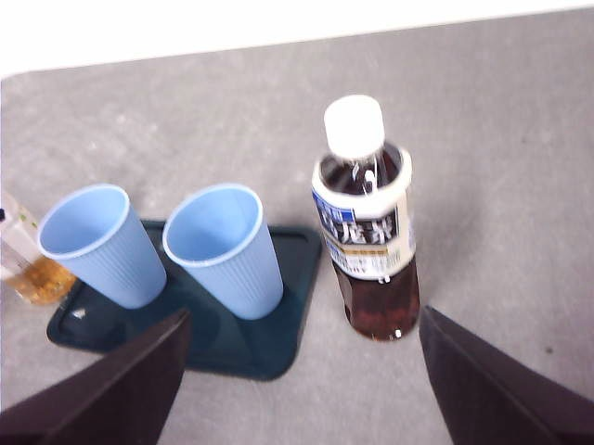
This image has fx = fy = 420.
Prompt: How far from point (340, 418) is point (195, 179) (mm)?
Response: 344 millimeters

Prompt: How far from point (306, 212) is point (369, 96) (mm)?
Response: 215 millimeters

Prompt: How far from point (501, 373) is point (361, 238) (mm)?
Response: 166 millimeters

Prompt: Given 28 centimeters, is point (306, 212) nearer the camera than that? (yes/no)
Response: no

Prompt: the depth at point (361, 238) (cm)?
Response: 24.8 centimeters

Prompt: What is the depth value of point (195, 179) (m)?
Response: 0.539 meters

